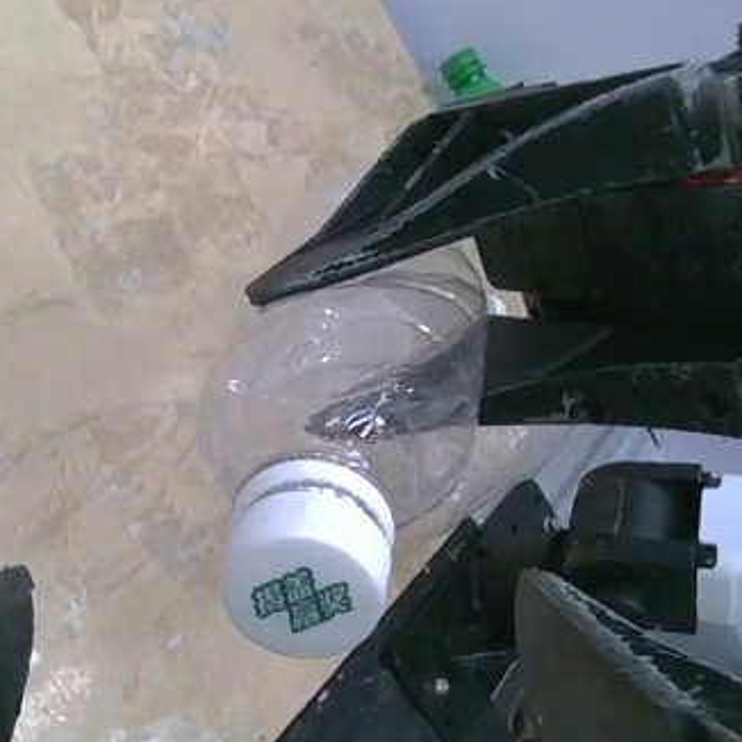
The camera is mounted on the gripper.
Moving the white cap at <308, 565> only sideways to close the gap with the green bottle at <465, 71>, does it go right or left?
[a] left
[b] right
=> b
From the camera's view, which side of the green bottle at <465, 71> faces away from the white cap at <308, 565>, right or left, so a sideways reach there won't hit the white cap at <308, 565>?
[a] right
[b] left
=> a
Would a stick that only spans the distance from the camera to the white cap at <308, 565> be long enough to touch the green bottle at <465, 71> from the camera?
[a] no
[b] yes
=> a
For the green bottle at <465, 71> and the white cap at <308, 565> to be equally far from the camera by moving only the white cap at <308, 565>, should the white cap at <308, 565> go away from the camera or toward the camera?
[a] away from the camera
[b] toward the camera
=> a
